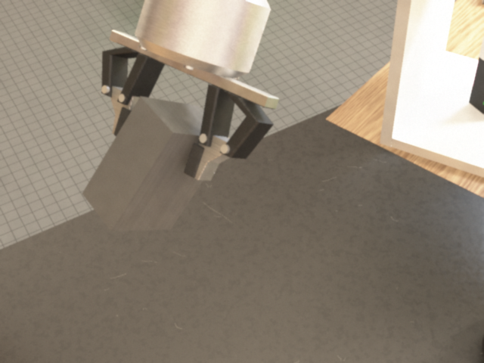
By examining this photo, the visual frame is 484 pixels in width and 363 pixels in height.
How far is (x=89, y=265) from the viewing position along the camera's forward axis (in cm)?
81.3

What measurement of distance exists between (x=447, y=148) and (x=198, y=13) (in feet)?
1.901

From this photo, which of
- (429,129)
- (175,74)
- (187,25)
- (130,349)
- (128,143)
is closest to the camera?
(187,25)

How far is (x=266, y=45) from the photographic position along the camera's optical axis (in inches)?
87.15

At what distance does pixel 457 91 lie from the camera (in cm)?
96.2

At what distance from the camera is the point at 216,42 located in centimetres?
38.1

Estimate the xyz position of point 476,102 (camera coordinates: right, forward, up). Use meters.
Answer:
(0.281, 0.933, 0.095)

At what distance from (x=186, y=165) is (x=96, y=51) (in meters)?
1.899

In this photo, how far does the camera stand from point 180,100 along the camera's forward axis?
2060 mm

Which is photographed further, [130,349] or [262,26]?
[130,349]

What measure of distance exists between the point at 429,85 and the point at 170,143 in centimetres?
64.9

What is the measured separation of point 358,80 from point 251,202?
1296 millimetres

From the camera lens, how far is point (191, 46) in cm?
37.9

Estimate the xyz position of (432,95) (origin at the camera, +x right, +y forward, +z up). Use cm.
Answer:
(23.4, 95.9, 10.6)

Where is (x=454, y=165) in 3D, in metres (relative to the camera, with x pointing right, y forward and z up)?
(0.243, 0.889, 0.018)

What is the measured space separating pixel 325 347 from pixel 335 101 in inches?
53.56

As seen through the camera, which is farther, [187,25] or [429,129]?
[429,129]

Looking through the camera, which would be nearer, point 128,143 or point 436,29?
point 128,143

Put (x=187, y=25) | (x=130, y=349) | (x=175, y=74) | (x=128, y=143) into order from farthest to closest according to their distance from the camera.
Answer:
(x=175, y=74), (x=130, y=349), (x=128, y=143), (x=187, y=25)

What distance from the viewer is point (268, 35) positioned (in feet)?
7.368

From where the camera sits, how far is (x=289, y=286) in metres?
0.785

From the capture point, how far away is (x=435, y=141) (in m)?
0.902

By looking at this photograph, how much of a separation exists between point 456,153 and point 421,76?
0.370 feet
